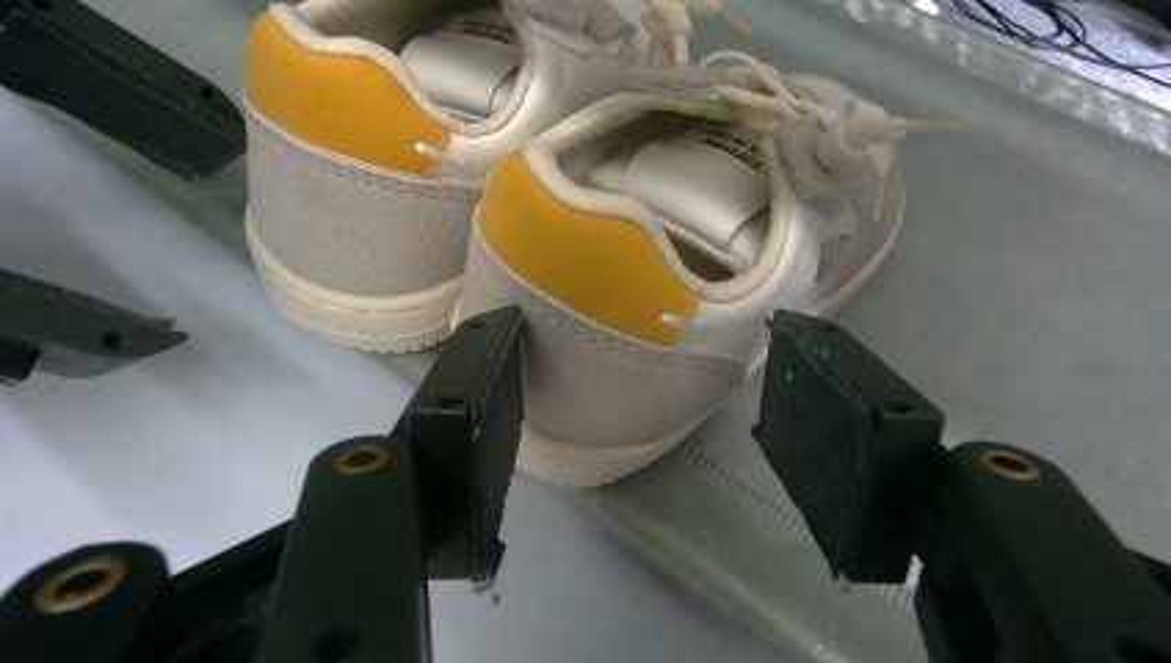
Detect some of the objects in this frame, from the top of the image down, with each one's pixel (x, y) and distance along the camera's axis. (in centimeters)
- beige yellow sneaker: [376, 128], 11.6 cm
- beige yellow sneaker: [644, 241], 10.7 cm
- gray plastic mat: [1023, 288], 19.7 cm

